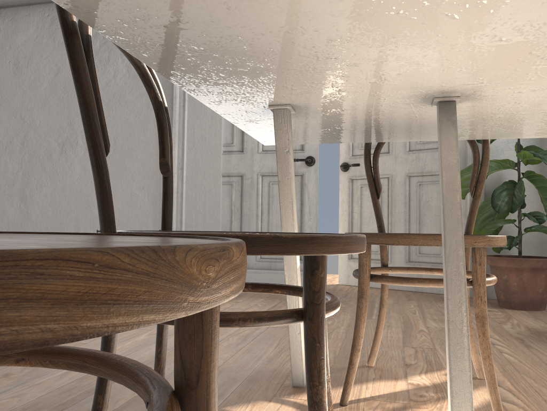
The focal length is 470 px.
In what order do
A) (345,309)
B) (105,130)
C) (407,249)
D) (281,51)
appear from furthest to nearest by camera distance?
(407,249) > (345,309) > (281,51) > (105,130)

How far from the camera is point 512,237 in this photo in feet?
9.47

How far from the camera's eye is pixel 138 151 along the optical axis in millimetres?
4013

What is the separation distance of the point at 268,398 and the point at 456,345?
615mm

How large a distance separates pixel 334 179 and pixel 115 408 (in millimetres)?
44312

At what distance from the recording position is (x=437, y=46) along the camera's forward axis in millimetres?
750

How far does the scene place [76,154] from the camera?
13.6ft

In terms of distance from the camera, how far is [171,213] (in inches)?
39.8

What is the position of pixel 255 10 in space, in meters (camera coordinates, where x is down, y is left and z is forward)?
(-0.27, 0.02, 0.64)

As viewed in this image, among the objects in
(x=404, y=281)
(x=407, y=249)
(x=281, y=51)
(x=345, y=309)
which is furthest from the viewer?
(x=407, y=249)

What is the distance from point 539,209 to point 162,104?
120 inches

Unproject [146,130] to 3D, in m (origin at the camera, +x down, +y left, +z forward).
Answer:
(-0.67, 1.08, 4.00)

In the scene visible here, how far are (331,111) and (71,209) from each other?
3543 mm

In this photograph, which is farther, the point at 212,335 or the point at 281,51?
the point at 281,51

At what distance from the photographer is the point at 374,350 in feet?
5.18

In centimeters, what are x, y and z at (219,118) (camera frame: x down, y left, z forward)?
(-74, 44, 385)

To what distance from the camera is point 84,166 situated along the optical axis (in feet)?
13.6

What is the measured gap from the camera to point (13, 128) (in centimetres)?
433

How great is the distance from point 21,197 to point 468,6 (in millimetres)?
4451

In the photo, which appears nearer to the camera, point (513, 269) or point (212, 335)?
point (212, 335)

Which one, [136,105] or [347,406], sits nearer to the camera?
[347,406]

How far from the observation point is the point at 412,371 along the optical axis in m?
1.55

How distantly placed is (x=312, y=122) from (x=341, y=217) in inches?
108
